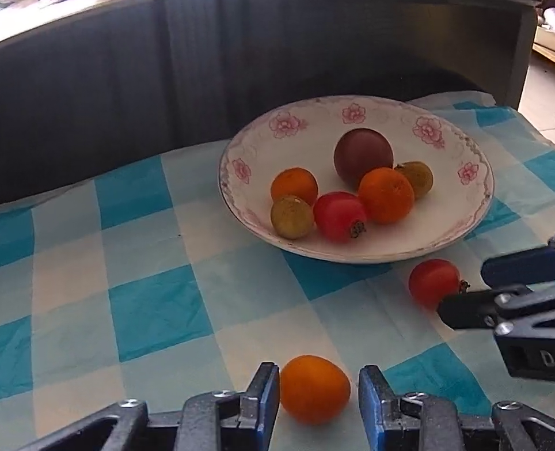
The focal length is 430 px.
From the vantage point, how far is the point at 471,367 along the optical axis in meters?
0.190

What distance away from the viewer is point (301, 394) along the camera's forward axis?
0.169 m

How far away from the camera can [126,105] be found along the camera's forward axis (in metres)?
0.296

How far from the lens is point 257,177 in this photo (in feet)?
0.962

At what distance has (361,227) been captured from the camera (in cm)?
23.6

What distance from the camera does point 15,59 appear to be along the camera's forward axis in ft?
0.778

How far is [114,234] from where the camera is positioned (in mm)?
280

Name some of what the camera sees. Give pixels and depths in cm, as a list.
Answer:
- dark curved table (200, 48): 28.7 cm
- loose orange (315, 389): 16.8 cm
- white flowered plate (436, 243): 21.5 cm
- loose red tomato (434, 282): 20.8 cm

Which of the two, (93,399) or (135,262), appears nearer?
(93,399)

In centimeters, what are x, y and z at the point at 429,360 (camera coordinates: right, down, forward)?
(7.5, 6.7, 19.7)

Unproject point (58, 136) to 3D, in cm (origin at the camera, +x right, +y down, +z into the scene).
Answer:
(-16.6, -7.0, 29.1)

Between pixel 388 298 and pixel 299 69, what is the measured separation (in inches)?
7.73

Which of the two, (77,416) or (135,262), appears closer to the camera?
(77,416)

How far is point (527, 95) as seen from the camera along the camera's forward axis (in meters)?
1.098

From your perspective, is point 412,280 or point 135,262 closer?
point 412,280

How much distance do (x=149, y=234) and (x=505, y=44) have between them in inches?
14.94

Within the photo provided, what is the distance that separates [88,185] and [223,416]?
0.258 m

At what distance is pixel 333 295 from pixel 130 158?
19.7 cm
